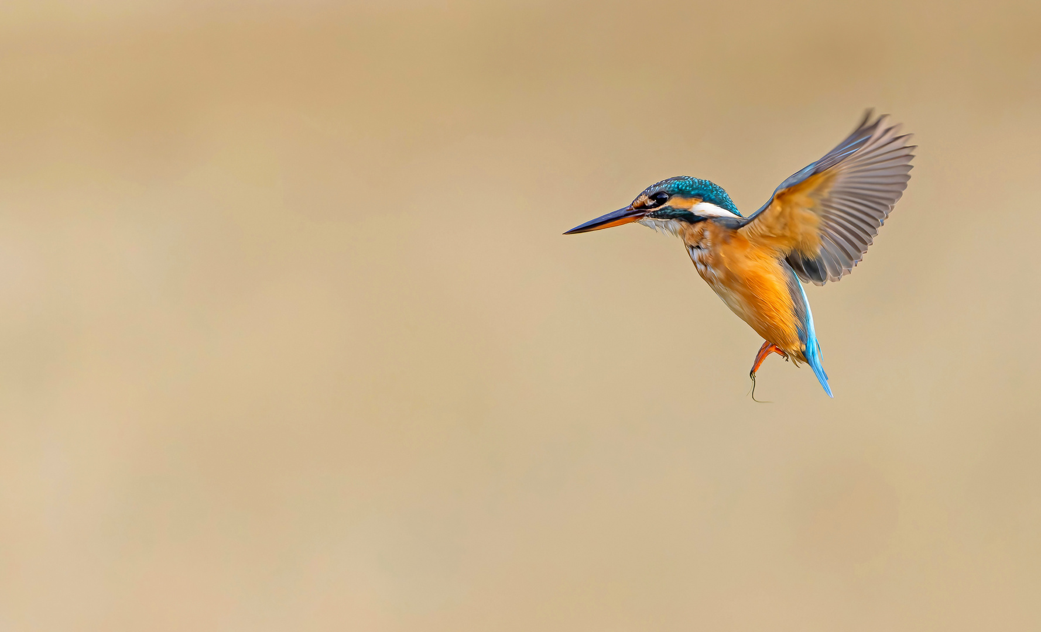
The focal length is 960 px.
- depth at the kingfisher: 435 millimetres
- the surface at column 848, row 185 observed depth: 433 millimetres
- camera depth of the surface at column 767, row 319: 417 millimetres
- the kingfisher at column 783, row 232 to the surface at column 726, row 239 dist: 28 millimetres
- 3D dist the surface at column 873, row 186 to the surface at column 767, row 319: 79 millimetres
- the surface at column 873, row 186 range from camera: 429 millimetres
- the surface at column 726, row 239 z-depth: 429 millimetres
